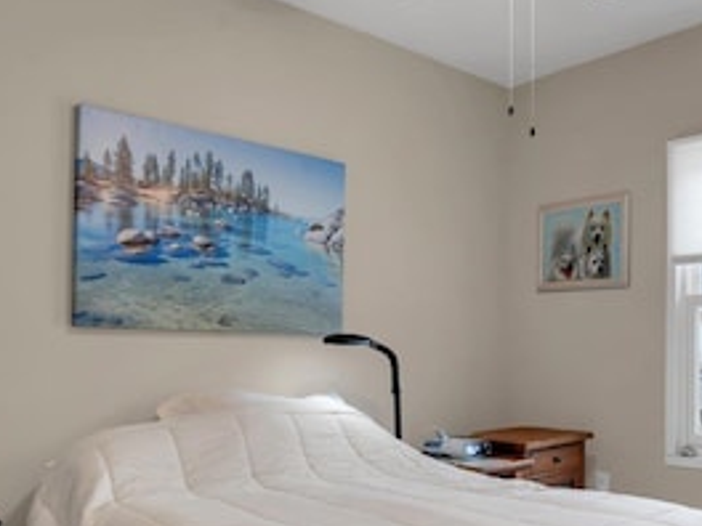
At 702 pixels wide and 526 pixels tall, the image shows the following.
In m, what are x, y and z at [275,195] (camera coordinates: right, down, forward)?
(-0.33, -0.29, 3.48)

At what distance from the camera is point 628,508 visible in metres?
2.06

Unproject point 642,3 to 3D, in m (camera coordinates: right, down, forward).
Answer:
(1.35, -1.18, 3.50)

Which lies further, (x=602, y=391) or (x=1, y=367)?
(x=602, y=391)

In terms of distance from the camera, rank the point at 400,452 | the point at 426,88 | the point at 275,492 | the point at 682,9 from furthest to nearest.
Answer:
the point at 426,88 → the point at 682,9 → the point at 400,452 → the point at 275,492

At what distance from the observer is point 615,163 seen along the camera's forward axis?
4019 mm

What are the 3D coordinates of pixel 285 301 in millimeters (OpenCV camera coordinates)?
(-284, 188, 3455)

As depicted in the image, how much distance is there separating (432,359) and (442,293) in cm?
38

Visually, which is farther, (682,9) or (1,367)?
(682,9)

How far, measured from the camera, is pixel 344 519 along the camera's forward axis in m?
2.06

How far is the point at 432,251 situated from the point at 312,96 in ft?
3.45

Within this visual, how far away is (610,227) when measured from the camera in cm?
399

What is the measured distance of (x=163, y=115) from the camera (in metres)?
3.22

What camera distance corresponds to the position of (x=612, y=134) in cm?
405

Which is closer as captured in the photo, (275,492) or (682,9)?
(275,492)

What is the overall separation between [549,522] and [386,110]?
8.46 ft

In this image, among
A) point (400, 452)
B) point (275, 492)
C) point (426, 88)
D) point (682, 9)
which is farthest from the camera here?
point (426, 88)

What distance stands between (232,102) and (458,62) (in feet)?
4.90

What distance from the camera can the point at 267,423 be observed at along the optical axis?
2.83 m

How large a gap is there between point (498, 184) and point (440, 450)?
1.84 meters

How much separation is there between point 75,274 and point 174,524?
1.21 m

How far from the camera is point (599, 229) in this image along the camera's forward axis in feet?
13.3

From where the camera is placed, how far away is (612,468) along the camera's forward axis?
3.82 m
